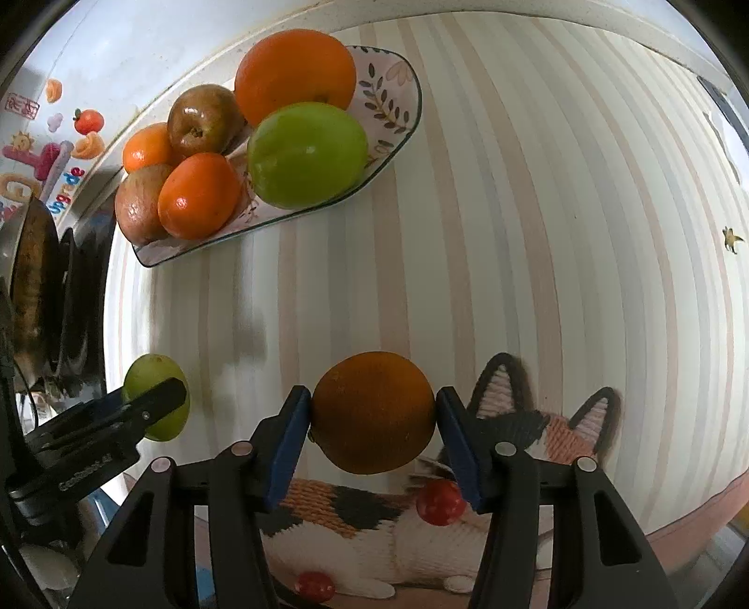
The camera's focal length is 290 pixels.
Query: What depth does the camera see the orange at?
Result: About 9.3 cm.
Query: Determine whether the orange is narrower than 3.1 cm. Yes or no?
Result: No.
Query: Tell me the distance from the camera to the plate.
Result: About 14.2 cm.
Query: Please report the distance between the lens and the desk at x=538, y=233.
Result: About 13.3 cm.
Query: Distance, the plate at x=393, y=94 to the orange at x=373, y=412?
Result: About 18.0 cm.
